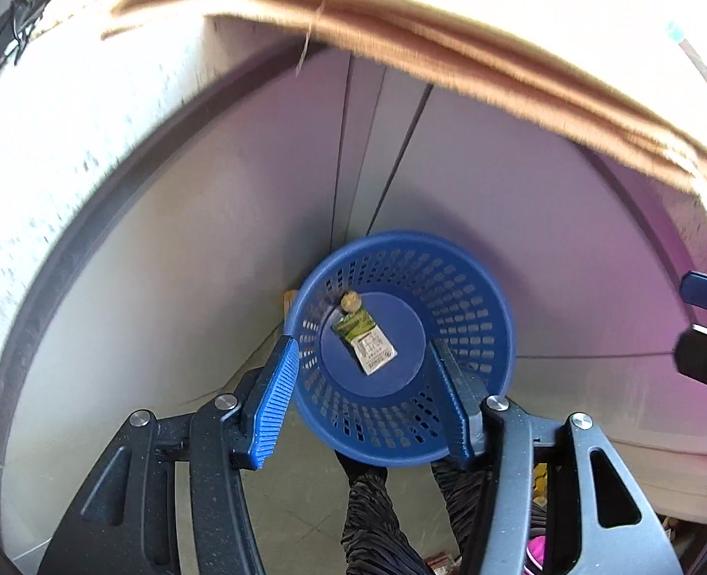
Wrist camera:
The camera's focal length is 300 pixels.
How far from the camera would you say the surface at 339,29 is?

3.0 inches.

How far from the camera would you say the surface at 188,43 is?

2.5 inches.

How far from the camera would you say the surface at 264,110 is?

5.9 inches.

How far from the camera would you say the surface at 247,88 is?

4.8 inches.

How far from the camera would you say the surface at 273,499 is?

28.0 inches.

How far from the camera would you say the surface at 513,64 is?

3.2 inches.

